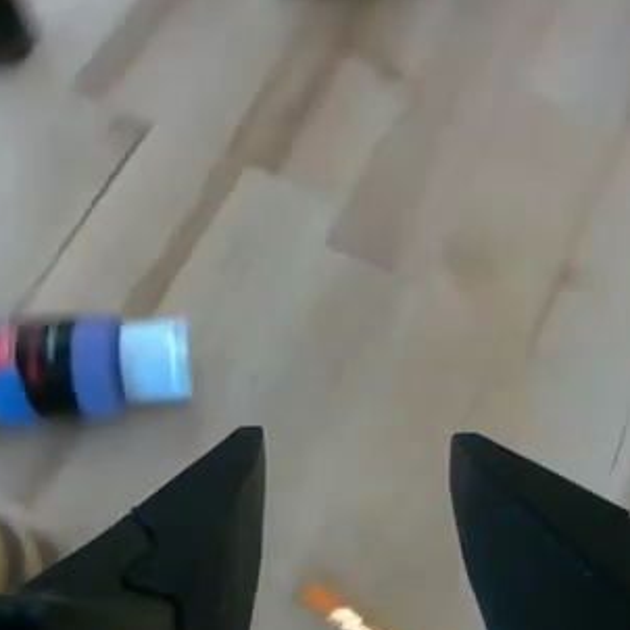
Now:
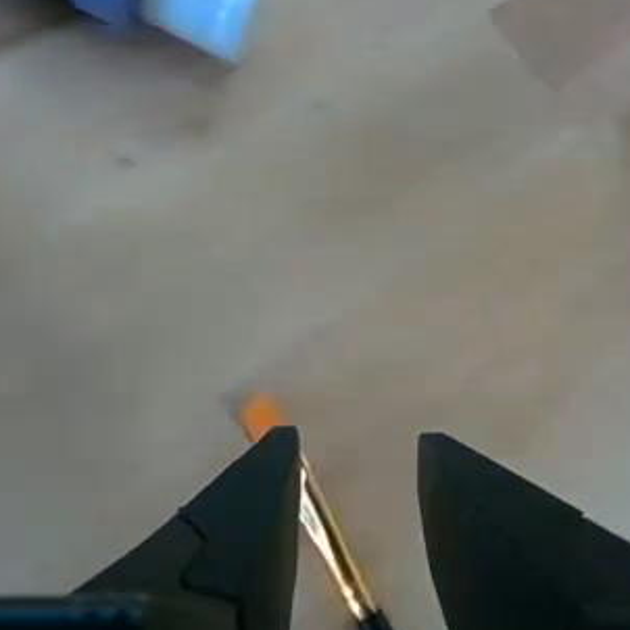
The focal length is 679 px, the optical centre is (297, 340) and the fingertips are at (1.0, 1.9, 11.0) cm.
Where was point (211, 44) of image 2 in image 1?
[172, 394]
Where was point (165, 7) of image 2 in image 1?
[137, 386]
